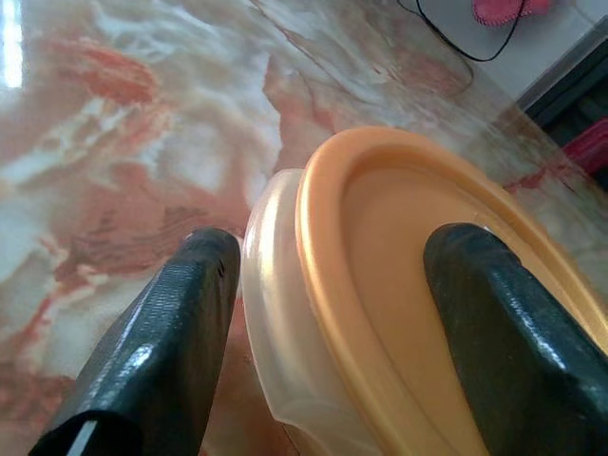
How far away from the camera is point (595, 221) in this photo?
1.567ft

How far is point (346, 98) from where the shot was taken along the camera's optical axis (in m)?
0.296

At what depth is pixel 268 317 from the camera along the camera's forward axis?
8.1 cm

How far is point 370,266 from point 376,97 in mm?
267

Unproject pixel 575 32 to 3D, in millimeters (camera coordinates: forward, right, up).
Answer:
(693, 488, 353)

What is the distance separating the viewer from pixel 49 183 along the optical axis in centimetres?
12.7

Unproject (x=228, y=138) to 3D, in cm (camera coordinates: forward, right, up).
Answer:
(19.0, -3.9, 4.4)

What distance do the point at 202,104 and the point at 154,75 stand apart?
27 millimetres

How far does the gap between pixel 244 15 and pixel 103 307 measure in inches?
10.11

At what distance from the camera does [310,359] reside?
0.248ft

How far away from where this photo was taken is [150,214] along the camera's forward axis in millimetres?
140

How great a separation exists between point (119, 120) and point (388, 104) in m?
0.238

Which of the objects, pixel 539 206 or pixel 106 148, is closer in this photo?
pixel 106 148

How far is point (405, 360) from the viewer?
0.279 ft

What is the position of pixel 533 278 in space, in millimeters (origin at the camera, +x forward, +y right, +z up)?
(72, 43, -10)

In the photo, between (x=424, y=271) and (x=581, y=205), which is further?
(x=581, y=205)

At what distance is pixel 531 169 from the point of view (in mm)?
468

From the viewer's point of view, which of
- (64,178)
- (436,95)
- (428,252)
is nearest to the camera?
(428,252)

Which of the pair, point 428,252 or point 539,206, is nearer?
point 428,252

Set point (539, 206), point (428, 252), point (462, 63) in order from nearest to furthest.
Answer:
1. point (428, 252)
2. point (539, 206)
3. point (462, 63)

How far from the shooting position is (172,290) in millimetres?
70

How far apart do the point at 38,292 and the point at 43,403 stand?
30 mm

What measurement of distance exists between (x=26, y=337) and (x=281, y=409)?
0.070 m
